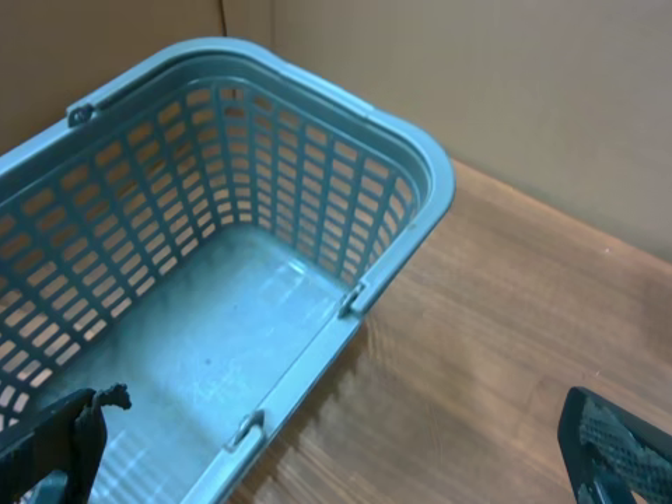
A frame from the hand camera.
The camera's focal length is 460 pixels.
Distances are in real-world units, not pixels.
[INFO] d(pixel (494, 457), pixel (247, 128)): 46.1 cm
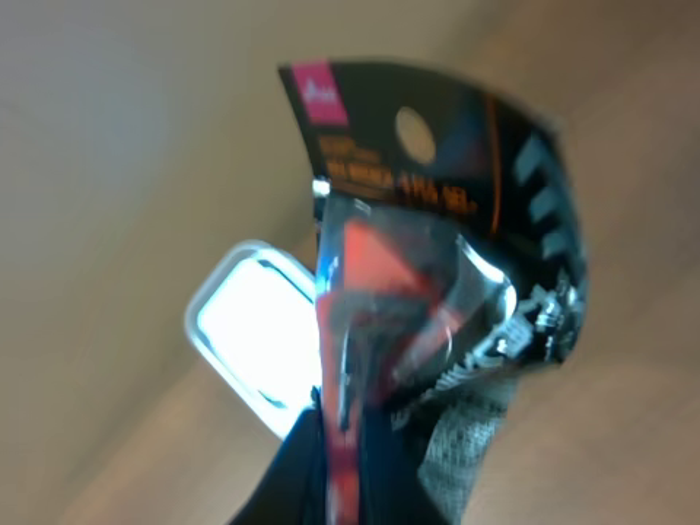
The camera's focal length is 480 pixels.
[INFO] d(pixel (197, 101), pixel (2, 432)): 33.3 cm
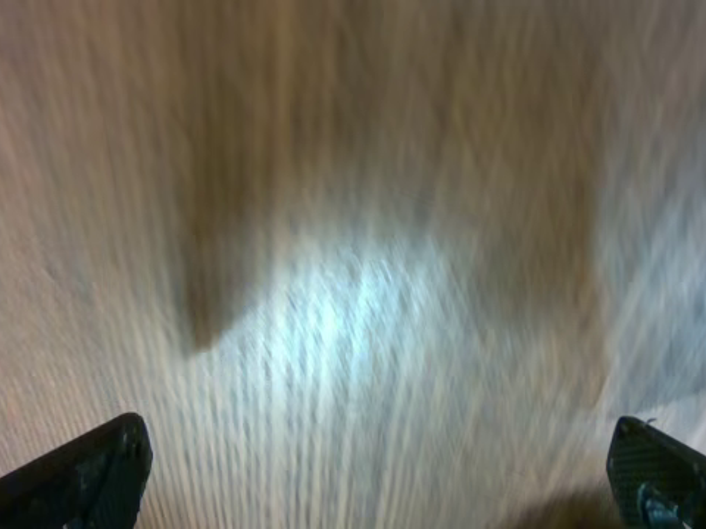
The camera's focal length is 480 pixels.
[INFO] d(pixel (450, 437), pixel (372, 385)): 2.4 cm
